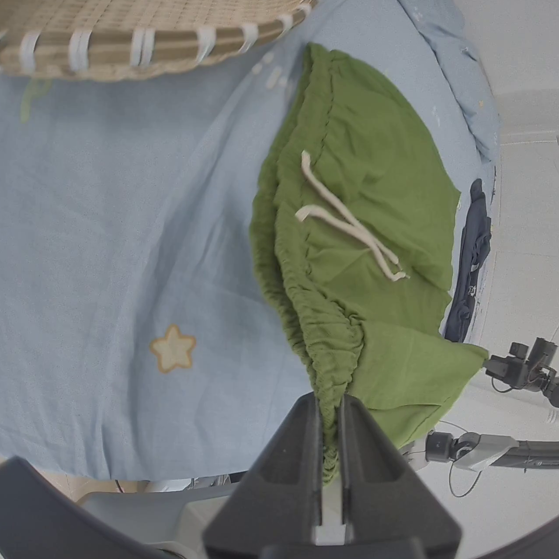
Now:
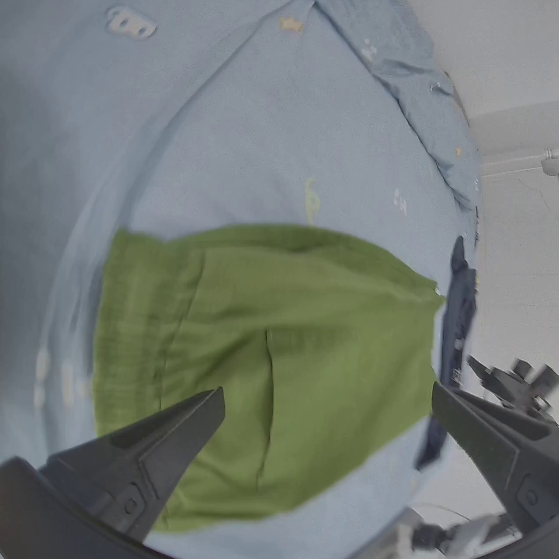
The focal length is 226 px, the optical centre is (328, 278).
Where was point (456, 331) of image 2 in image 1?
[472, 254]
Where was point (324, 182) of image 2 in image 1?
[394, 76]
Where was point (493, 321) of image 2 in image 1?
[503, 266]
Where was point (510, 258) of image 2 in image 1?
[522, 213]
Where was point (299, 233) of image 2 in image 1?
[387, 85]
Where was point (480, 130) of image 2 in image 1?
[504, 105]
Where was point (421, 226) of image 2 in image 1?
[449, 143]
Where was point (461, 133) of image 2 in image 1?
[483, 91]
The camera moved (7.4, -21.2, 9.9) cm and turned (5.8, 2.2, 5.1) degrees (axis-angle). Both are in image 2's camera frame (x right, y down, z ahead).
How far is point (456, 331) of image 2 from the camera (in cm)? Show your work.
Same point in image 1: (472, 254)
Lens distortion: too large to triangulate
Estimated depth ≈ 60.7 cm
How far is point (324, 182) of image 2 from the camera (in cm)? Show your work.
Same point in image 1: (394, 76)
Lens distortion: too large to triangulate
Estimated depth ≈ 22.9 cm
